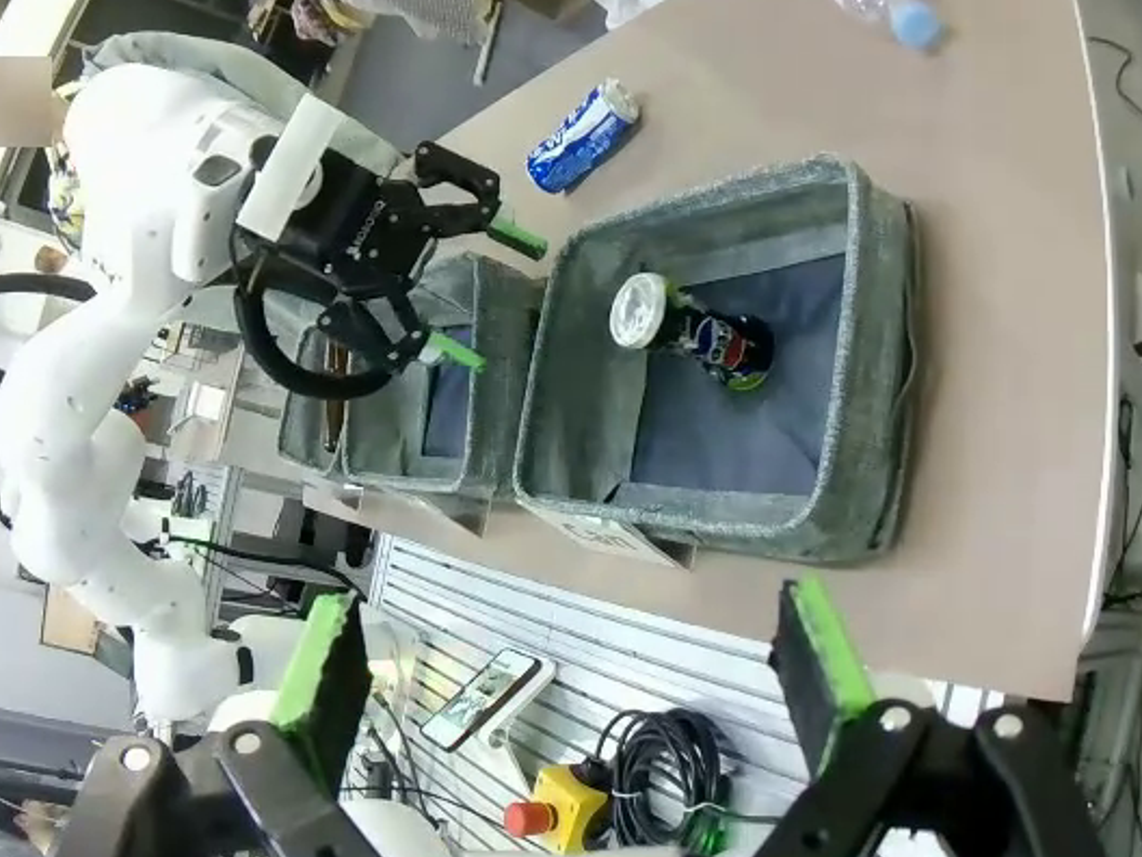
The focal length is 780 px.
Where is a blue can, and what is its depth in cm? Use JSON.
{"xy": [602, 122], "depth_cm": 71.8}
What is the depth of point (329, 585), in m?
2.541
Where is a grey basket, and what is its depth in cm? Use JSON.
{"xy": [788, 215], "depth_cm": 50.4}
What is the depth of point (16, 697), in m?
4.838
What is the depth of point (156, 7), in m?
5.138
